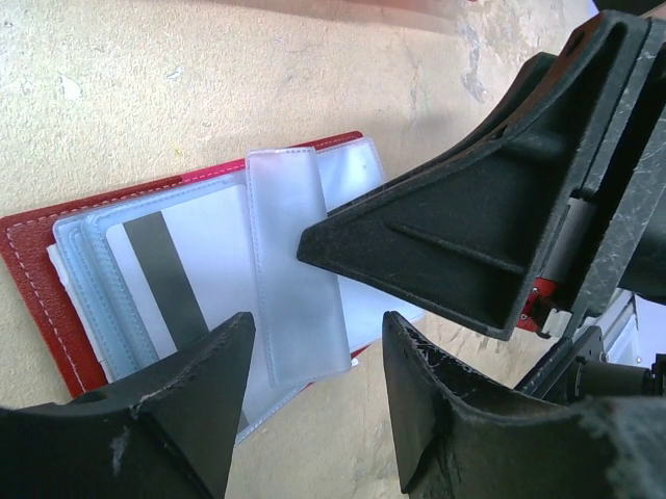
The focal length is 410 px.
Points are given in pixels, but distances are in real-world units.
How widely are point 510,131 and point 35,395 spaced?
0.16 m

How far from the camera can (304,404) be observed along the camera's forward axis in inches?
7.31

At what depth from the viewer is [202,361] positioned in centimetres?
9.5

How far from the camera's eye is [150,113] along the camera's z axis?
0.14 metres

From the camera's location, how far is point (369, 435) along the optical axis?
215mm

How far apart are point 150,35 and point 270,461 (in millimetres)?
174

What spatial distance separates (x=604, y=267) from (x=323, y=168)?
115 mm

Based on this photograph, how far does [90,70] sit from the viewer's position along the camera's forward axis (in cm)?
13.0

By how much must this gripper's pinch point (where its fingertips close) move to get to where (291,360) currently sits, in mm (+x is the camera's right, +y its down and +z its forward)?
(-11, 19, 16)

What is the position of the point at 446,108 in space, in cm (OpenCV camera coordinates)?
(7.5, -10.0, 27.8)

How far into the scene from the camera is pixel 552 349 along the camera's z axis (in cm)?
39.4

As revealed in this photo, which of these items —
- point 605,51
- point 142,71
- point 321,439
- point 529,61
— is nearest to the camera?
point 605,51

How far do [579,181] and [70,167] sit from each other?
155 mm

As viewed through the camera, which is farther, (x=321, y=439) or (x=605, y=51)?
(x=321, y=439)

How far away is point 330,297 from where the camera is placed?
0.554 feet

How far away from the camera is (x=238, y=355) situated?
0.12m

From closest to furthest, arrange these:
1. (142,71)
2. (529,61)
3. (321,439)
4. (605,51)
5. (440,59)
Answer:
1. (605,51)
2. (142,71)
3. (529,61)
4. (321,439)
5. (440,59)

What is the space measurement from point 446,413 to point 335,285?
0.11 meters

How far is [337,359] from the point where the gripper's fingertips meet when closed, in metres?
0.03

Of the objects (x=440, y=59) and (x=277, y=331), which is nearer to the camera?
(x=277, y=331)

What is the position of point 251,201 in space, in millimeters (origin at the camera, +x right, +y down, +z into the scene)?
(-33, -20, 155)

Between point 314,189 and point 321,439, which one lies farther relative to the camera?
point 321,439

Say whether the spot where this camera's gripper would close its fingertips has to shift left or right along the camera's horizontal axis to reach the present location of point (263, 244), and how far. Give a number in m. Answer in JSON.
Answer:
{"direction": "left", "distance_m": 0.021}

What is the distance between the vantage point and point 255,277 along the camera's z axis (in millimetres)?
156

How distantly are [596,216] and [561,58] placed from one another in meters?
0.05

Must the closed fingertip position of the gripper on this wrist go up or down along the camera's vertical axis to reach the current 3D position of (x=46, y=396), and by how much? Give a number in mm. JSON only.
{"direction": "down", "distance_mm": 18}

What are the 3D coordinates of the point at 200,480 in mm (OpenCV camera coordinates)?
(-30, 50, 88)
